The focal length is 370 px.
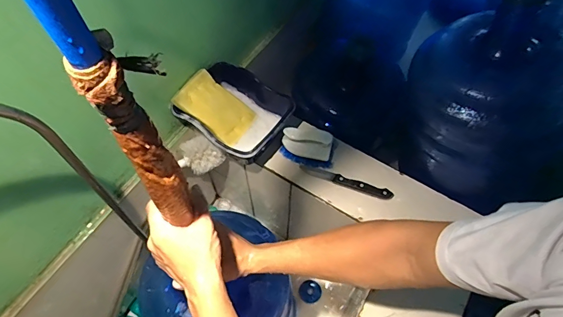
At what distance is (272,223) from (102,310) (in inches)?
18.45

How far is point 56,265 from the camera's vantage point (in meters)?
0.645

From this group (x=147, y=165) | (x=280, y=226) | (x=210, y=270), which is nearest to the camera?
(x=147, y=165)

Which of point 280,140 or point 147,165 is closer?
point 147,165

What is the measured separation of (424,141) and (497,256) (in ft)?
1.181

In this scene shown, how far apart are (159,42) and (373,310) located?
0.567 metres

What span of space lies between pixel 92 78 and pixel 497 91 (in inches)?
20.82

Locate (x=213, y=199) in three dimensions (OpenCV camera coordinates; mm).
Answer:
(-202, 121, 1105)

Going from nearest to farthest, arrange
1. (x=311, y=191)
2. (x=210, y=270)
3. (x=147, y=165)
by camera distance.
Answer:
(x=147, y=165) → (x=210, y=270) → (x=311, y=191)

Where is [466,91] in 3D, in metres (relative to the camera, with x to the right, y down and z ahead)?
(0.276, -0.100, 0.556)

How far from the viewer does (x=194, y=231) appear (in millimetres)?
437

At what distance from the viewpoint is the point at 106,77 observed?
0.766ft

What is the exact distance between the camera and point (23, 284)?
61.7 cm

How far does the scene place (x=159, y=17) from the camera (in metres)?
0.610

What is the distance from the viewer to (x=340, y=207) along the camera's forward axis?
2.317 ft

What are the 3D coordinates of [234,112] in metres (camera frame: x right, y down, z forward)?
(-0.096, -0.094, 0.759)

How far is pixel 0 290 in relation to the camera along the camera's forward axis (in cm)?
60.0

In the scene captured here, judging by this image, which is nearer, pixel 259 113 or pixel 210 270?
pixel 210 270

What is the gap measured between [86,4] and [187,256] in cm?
35.0

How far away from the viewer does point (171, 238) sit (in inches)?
16.99

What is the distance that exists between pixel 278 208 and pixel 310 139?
0.446 m

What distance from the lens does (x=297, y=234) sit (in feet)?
2.981

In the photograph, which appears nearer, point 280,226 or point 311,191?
point 311,191
